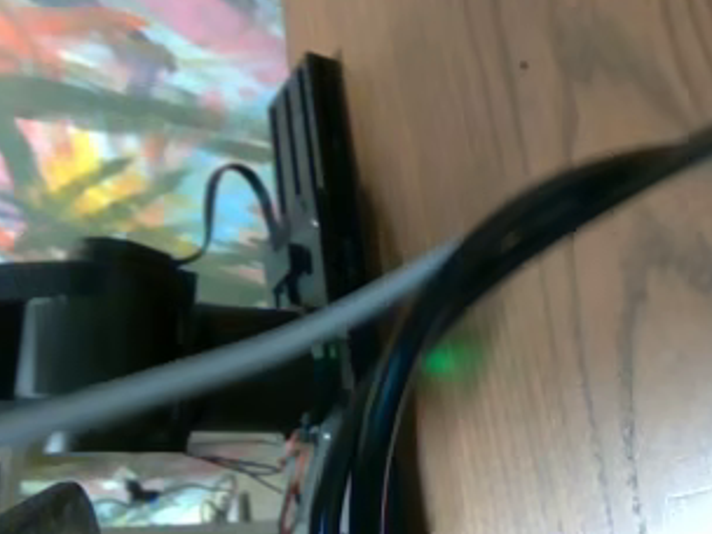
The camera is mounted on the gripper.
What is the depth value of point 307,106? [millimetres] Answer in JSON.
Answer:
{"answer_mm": 474}
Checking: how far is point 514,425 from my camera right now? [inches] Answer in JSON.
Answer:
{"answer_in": 11.8}
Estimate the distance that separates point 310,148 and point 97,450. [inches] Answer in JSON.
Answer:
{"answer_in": 8.4}
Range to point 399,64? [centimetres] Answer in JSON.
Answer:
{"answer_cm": 42.2}
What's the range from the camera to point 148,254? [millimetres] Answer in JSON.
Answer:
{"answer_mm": 345}
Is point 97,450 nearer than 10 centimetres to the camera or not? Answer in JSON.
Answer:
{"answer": false}
